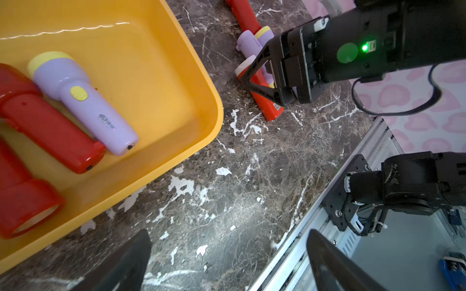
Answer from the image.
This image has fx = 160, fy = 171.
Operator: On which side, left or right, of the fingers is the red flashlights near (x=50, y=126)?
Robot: Left
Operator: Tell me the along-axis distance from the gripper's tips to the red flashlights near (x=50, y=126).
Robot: About 9.5 centimeters
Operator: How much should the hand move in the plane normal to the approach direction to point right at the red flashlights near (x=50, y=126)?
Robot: Left by 18.2 centimeters; up by 2.8 centimeters
